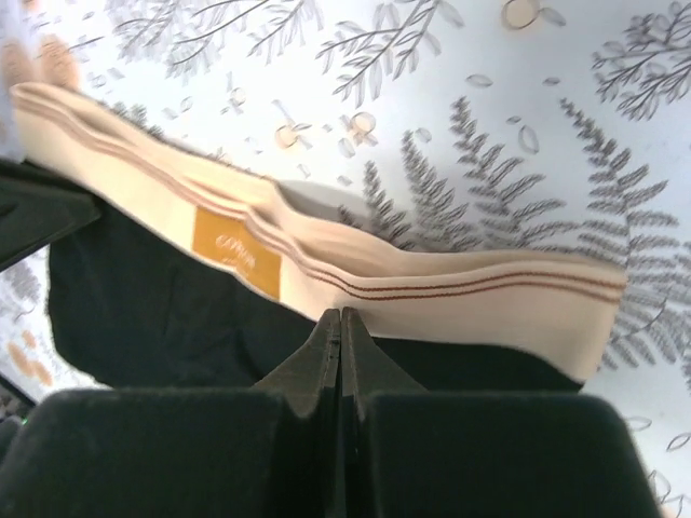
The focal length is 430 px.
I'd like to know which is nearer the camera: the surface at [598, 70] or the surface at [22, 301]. the surface at [598, 70]
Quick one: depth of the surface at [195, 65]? roughly 17.2 cm
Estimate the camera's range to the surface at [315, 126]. roughly 15.5 cm
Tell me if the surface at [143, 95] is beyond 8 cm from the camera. yes
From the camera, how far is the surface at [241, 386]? roughly 22.3 cm
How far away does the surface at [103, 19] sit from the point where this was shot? roughly 18.8 cm
